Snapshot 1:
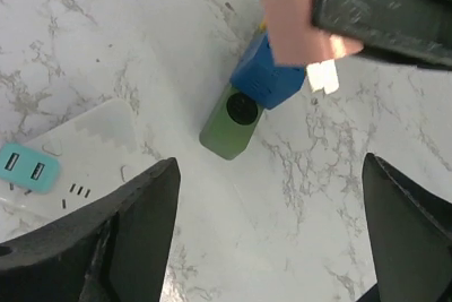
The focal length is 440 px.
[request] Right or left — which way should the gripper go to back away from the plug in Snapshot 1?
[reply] right
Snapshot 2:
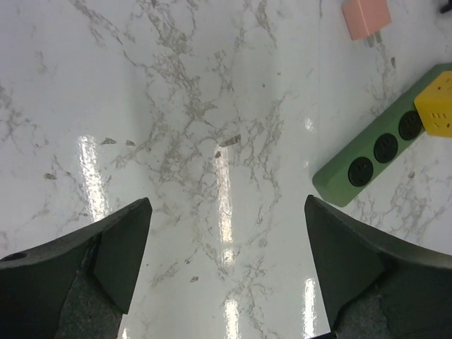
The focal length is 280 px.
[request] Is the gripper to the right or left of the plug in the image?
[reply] left
